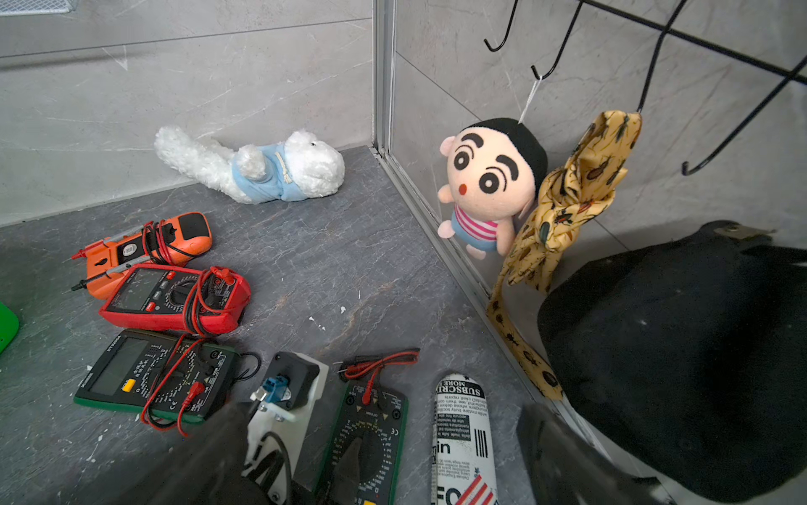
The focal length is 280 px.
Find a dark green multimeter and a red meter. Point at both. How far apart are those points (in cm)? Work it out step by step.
Dark green multimeter: pixel (124, 374), depth ≈ 33.5 cm
Red meter: pixel (164, 297), depth ≈ 37.3 cm
Offset across the image ≈ 8.2 cm
Depth offset = 37.3 - 33.5 = 3.8 cm
Total distance = √(offset across the image² + depth offset²) = √(8.2² + 3.8²) = 9.0 cm
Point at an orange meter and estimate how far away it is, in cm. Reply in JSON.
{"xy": [166, 243], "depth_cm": 43.2}
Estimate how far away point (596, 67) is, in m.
0.26
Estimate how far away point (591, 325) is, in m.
0.18
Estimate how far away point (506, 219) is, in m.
0.37
